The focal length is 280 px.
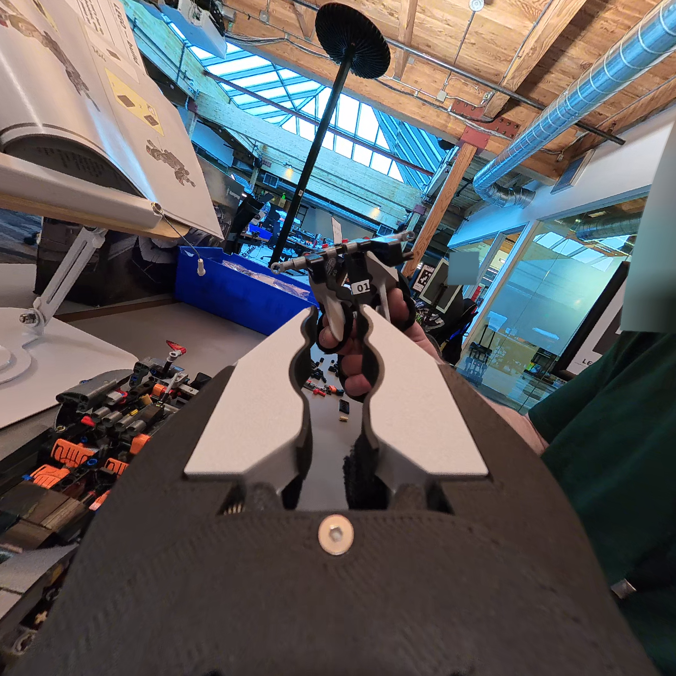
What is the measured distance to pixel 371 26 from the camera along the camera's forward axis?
126.9 centimetres

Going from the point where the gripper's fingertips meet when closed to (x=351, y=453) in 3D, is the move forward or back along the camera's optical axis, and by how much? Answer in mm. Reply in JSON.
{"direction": "forward", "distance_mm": 163}

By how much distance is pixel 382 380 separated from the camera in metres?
0.088

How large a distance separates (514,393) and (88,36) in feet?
16.034

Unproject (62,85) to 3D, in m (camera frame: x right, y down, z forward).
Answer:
(-0.192, -0.176, 0.198)

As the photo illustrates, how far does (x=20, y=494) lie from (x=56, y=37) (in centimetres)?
32.4

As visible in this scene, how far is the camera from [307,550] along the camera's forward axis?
1.86 inches

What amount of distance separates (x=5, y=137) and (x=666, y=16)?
2671mm

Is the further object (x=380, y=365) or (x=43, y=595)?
(x=43, y=595)

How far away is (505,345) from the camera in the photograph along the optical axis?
414.7 cm

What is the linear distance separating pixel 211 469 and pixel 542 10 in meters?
4.112

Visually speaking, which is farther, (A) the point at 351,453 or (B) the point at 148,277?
(B) the point at 148,277

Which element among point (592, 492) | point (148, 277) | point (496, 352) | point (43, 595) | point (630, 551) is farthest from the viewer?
point (496, 352)

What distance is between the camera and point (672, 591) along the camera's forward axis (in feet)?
0.694

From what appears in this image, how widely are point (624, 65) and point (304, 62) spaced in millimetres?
3598

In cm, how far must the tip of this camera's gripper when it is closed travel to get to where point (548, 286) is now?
465.7

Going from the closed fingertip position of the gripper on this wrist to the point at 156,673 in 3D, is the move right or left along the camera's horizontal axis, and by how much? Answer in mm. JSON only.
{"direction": "left", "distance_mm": 23}

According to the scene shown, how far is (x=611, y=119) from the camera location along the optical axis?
308.8 centimetres

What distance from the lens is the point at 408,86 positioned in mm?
3663

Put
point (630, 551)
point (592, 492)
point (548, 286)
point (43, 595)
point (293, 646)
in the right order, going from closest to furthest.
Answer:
point (293, 646), point (43, 595), point (630, 551), point (592, 492), point (548, 286)

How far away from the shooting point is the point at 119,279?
1.413 ft

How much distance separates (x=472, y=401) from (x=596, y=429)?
13.39 inches

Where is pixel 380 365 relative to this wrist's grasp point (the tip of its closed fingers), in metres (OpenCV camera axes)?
(0.014, 0.025, -0.057)

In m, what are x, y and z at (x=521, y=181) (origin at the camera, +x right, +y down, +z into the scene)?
(2.967, -2.529, 4.582)

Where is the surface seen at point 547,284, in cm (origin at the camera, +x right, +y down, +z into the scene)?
(280.5, -72.0, 380.1)

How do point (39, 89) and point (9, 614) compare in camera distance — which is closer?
point (9, 614)

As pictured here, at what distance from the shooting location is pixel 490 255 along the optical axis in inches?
194.91
